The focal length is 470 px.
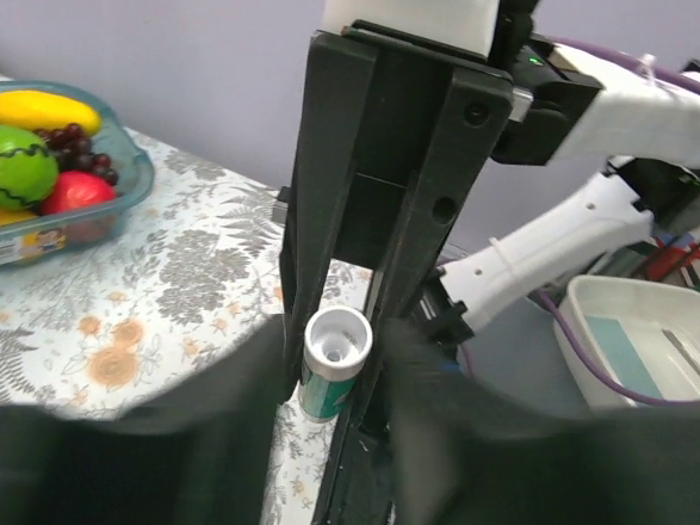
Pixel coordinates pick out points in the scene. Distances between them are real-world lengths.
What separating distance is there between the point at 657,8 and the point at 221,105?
56.6 centimetres

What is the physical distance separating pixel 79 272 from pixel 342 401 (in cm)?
46.8

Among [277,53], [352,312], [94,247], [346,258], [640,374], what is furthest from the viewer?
[640,374]

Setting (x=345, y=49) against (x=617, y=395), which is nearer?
(x=345, y=49)

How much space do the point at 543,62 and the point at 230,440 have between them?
0.257m

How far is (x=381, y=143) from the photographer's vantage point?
179mm

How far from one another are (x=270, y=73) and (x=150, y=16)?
179 millimetres

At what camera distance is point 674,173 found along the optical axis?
407mm

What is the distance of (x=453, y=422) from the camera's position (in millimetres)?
65

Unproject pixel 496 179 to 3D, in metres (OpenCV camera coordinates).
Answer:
(0.220, -0.124, 0.709)

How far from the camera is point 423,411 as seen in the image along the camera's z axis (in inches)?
3.12

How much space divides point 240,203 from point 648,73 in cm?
51.9

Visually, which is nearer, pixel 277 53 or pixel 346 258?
pixel 346 258

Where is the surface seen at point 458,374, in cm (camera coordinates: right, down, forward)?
(2.2, 2.3, 9.5)

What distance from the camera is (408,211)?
0.162 metres

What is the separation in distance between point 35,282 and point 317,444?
0.348 meters

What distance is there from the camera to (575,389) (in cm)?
67.3

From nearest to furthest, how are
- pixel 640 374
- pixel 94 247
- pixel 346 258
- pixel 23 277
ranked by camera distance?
pixel 346 258, pixel 23 277, pixel 94 247, pixel 640 374

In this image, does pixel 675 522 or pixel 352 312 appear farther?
pixel 352 312

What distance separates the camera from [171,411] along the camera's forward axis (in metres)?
0.072

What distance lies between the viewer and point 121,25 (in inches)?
25.77

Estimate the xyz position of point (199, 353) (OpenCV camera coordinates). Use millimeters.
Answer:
(-164, 99, 504)

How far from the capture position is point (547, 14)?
0.548 metres
